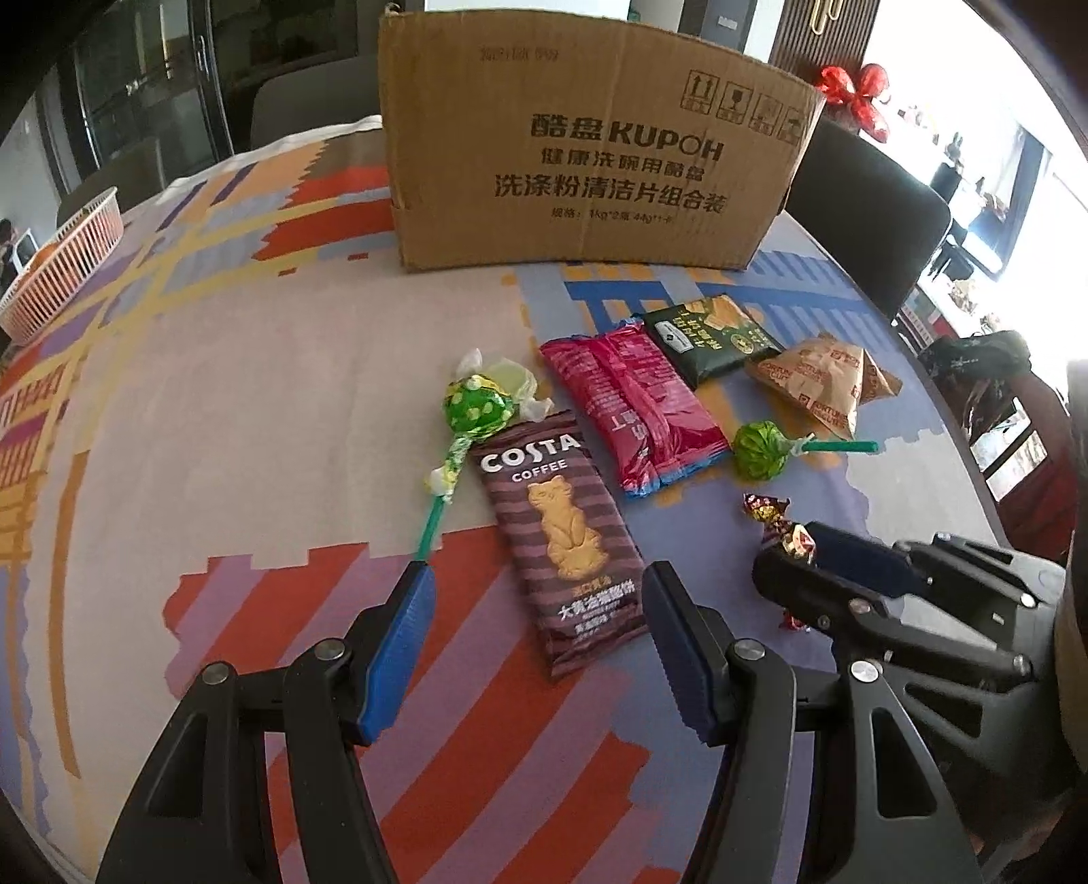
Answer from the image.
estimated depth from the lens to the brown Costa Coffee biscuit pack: 13.5 centimetres.
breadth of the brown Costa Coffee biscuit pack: 4.0 centimetres.
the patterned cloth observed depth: 15.4 centimetres.
